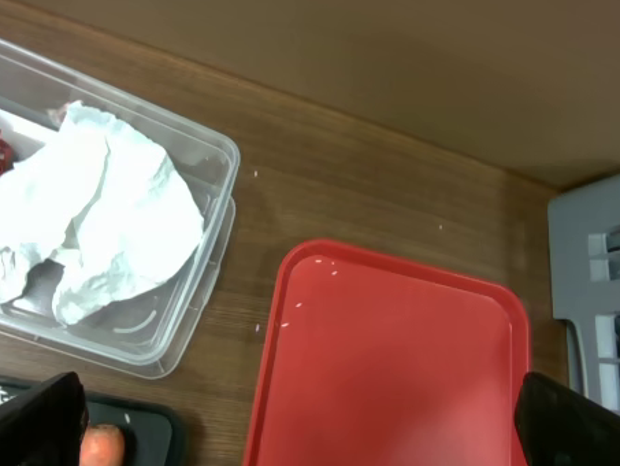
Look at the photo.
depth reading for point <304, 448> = 0.404 m
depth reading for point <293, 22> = 0.409 m
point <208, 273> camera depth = 0.424 m
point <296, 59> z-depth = 0.456 m
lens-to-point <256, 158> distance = 0.477 m
